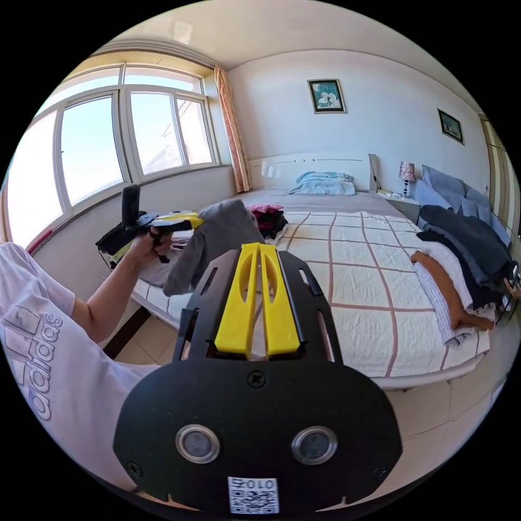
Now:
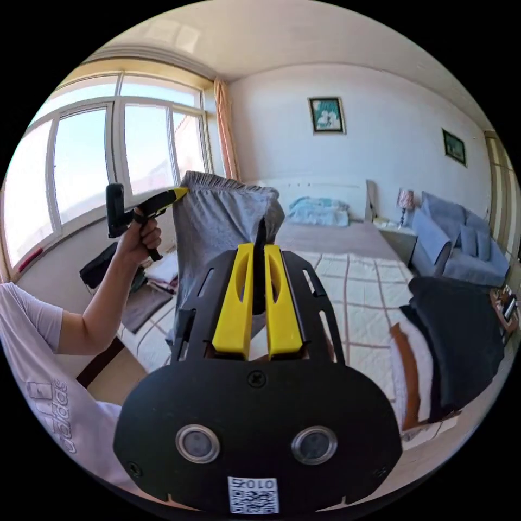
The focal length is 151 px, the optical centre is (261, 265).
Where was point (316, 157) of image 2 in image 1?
[319, 134]
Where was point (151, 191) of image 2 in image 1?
[161, 171]
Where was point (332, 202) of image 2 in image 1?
[338, 174]
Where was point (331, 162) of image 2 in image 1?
[333, 138]
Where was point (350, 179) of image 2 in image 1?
[353, 154]
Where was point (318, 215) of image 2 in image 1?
[326, 186]
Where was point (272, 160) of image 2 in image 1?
[276, 138]
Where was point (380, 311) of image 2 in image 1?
[398, 249]
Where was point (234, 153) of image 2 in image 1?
[239, 134]
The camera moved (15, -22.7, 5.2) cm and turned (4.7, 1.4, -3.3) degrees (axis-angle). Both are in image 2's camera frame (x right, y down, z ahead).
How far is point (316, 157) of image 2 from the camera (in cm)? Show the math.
Same point in image 1: (319, 134)
Lens distortion: too large to triangulate
Depth by eye ≈ 203.6 cm
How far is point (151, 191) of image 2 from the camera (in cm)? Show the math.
Same point in image 1: (161, 171)
Lens distortion: too large to triangulate
Depth by eye ≈ 155.9 cm
